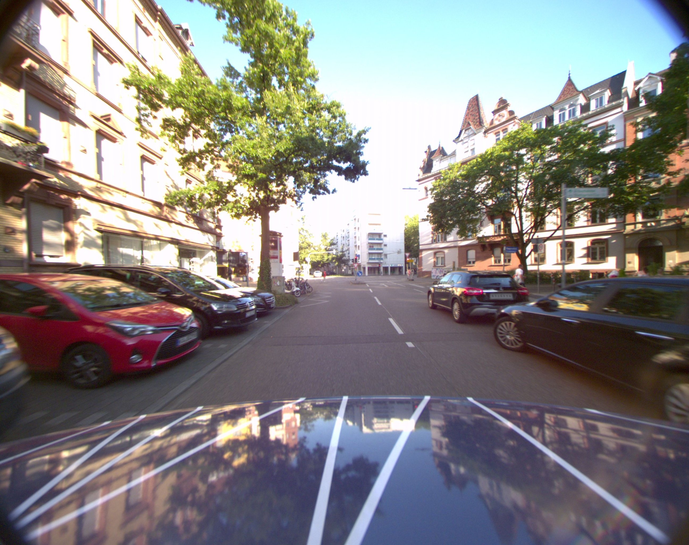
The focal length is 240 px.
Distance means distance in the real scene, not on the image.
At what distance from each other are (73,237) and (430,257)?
39.9m

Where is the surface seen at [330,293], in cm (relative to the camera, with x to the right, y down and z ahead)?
(-113, 137, 1809)

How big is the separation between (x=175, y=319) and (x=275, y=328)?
10.7ft

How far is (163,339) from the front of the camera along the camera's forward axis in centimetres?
371

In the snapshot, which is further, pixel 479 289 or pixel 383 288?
pixel 383 288

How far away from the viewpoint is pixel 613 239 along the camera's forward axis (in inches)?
938

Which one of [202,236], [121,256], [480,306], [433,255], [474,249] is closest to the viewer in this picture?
[480,306]

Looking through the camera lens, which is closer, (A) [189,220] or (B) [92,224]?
(B) [92,224]

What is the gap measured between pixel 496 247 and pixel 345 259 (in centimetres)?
4848

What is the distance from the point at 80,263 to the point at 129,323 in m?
9.62

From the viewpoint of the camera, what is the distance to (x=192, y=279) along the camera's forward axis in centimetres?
684

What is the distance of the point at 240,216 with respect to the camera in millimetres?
13705

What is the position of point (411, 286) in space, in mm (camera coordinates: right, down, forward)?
(6410, 1106, 23806)

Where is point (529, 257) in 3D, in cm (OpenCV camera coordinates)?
(1798, -171, 2374)

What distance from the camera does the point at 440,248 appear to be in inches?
1535

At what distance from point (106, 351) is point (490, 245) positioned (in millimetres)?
37236

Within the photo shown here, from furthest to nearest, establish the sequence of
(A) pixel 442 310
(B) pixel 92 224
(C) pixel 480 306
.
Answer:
(B) pixel 92 224 → (A) pixel 442 310 → (C) pixel 480 306

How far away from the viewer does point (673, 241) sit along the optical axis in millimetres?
20931

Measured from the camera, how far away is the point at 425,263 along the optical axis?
136ft

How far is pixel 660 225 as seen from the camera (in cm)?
2143

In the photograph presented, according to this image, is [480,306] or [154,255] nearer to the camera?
[480,306]

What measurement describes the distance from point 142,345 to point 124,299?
1.55 metres

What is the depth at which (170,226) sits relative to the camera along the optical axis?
14.7 metres
